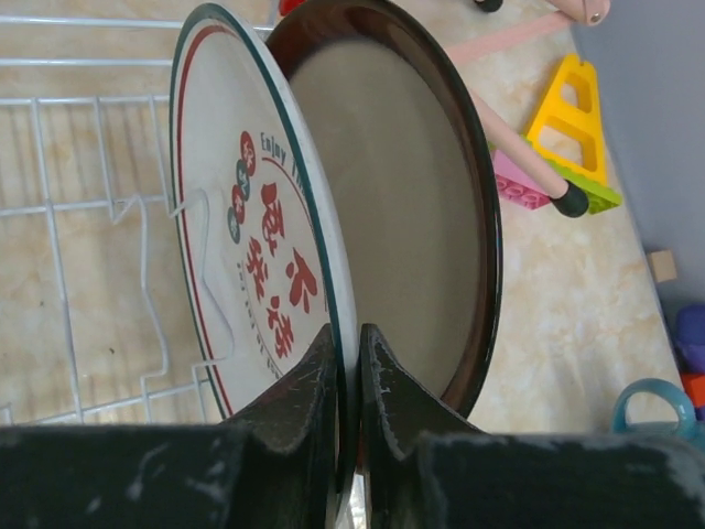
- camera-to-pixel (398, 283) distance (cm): 18.4
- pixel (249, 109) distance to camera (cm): 17.7
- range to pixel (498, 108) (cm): 40.3
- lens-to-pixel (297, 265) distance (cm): 17.5
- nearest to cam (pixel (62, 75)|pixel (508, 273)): pixel (62, 75)
